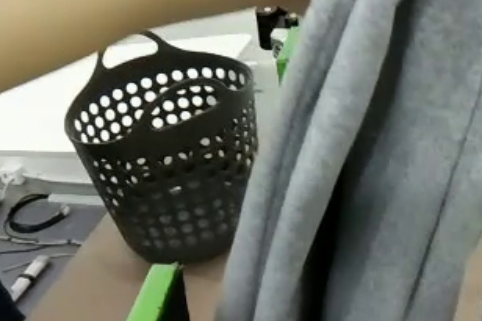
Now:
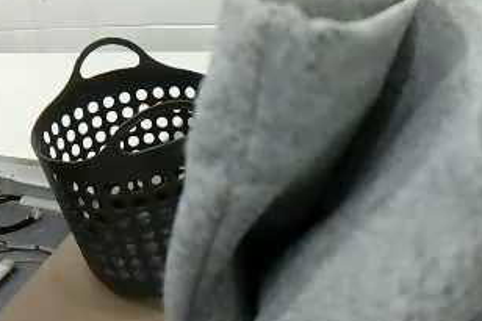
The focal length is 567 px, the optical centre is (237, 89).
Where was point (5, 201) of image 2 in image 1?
[34, 200]
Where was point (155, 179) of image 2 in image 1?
[181, 154]
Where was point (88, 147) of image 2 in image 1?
[116, 132]
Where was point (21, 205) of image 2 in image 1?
[49, 203]
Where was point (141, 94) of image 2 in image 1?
[161, 78]
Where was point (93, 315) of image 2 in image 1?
[134, 285]
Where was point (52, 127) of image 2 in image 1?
[81, 115]
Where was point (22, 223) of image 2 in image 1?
[52, 219]
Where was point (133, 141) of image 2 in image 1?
[157, 123]
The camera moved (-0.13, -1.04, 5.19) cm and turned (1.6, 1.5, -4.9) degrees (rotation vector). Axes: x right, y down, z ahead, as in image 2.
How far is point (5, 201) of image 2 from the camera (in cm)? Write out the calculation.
Same point in image 1: (34, 200)
Lens distortion: too large to triangulate
Estimated depth: about 244.6 cm
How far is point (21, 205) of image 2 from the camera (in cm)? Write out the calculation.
Same point in image 1: (49, 203)
Lens distortion: too large to triangulate
Estimated depth: about 240.2 cm
